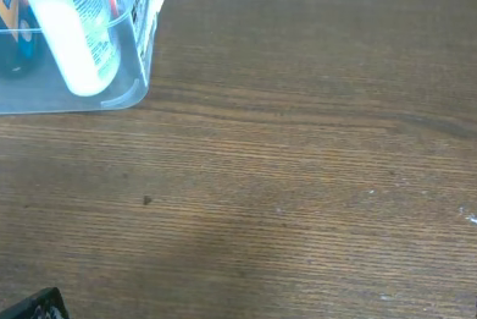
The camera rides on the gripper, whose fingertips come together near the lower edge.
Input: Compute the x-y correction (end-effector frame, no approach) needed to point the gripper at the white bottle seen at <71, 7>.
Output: left: 8.8 cm, up: 6.1 cm
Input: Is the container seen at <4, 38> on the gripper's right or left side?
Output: left
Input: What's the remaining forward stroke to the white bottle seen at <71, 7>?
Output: 12.8 cm
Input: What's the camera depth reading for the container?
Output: 19.9 cm
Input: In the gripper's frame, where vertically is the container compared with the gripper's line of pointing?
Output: up: 4.7 cm
